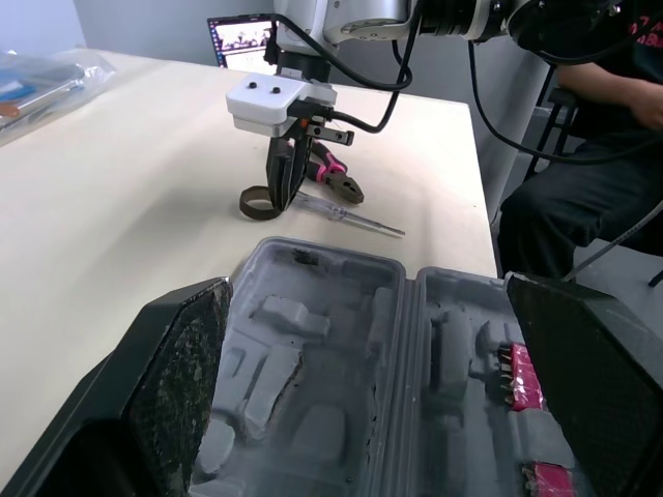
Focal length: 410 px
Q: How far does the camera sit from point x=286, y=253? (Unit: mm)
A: Measured from the camera, point x=286, y=253 is 329 millimeters away.
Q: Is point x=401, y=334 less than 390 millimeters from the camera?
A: yep
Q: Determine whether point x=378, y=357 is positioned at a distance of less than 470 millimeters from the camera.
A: yep
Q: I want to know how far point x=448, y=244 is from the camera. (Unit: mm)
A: The range from the camera to point x=448, y=244 is 377 millimeters.
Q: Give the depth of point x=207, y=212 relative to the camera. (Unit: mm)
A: As far as I can tell, point x=207, y=212 is 389 millimeters from the camera.
